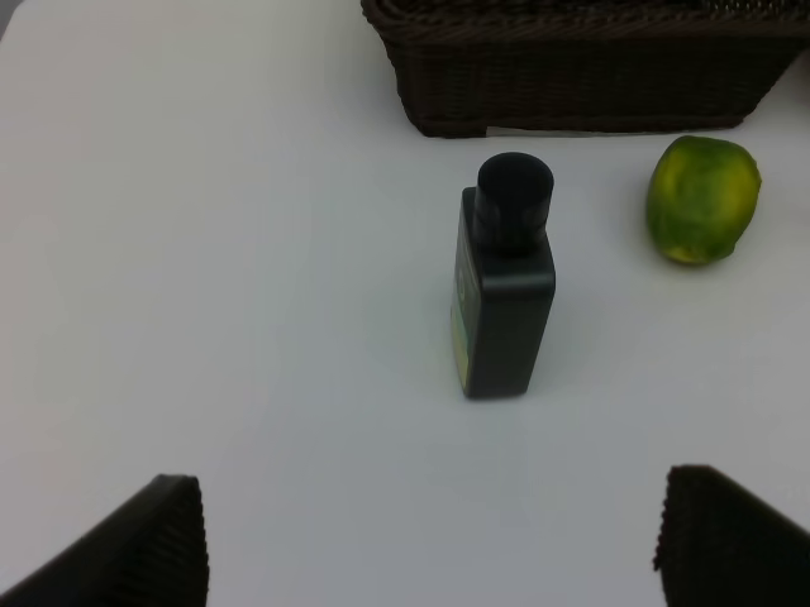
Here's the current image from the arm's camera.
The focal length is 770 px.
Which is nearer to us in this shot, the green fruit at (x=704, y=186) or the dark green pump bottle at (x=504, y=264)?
The dark green pump bottle.
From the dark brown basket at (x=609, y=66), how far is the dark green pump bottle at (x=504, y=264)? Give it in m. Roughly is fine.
Roughly 0.21 metres.
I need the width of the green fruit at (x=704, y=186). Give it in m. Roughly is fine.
Roughly 0.06 metres.
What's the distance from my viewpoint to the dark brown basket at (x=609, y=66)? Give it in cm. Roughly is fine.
Roughly 47 centimetres.
